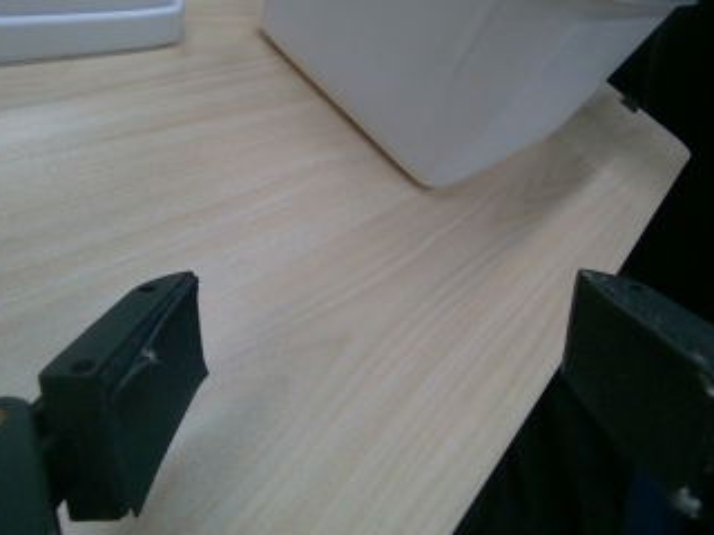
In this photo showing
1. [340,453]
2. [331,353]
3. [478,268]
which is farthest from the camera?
[478,268]

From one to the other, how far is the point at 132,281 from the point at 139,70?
0.423 feet

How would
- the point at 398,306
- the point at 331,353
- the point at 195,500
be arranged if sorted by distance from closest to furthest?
1. the point at 195,500
2. the point at 331,353
3. the point at 398,306

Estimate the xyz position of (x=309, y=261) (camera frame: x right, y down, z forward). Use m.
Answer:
(-0.021, -0.002, 0.211)

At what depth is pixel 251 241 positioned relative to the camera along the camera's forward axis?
20.5 centimetres

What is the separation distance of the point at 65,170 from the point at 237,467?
0.13 m

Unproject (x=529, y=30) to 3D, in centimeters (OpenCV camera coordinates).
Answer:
(7.2, -9.9, 20.4)

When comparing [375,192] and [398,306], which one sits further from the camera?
[375,192]

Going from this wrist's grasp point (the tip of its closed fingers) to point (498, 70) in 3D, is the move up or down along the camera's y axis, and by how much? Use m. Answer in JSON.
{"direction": "up", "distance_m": 0.096}

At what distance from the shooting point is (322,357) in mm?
181

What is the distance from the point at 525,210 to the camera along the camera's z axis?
12.13 inches

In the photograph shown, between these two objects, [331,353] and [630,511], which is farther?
[630,511]

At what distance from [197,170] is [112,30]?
3.50 inches

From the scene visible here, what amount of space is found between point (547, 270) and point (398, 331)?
0.12 m

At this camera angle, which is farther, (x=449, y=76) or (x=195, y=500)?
(x=449, y=76)

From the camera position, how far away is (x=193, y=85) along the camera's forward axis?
250mm

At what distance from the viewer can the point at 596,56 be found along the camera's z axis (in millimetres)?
269

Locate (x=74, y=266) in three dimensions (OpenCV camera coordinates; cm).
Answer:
(-9.9, 0.0, 16.5)

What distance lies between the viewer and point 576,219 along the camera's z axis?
33.0 cm

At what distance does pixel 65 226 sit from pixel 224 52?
15.7 centimetres

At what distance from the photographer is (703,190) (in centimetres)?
63.6

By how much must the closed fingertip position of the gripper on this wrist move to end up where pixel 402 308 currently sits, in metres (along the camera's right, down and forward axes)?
(0.015, 0.010, 0.099)

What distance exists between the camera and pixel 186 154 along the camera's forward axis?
0.718 ft

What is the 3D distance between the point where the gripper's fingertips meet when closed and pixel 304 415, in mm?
69

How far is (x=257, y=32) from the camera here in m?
0.31

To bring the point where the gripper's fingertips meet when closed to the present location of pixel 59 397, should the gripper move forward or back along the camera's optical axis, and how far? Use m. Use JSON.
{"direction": "back", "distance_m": 0.050}

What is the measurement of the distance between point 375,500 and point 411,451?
0.02 meters
